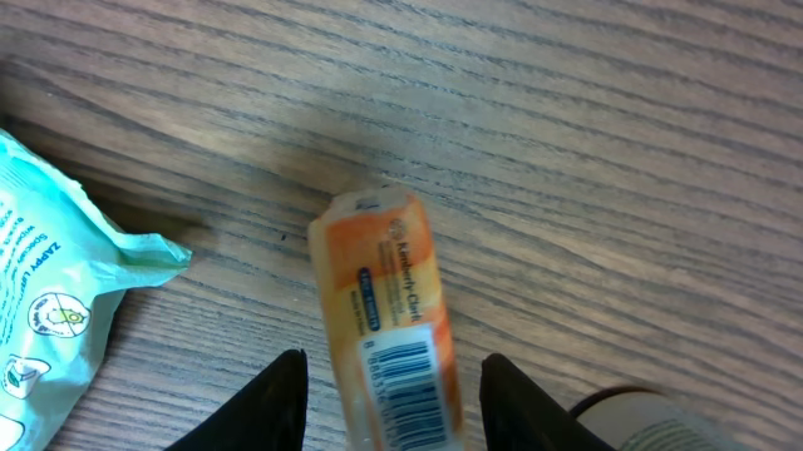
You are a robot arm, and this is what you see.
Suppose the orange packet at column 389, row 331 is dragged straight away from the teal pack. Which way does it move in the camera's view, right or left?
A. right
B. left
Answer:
A
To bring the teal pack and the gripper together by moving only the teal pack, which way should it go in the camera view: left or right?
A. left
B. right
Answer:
B
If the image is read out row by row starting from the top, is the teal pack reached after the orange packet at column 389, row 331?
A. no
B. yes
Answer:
A
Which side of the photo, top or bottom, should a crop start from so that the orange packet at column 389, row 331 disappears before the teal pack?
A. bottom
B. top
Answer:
A
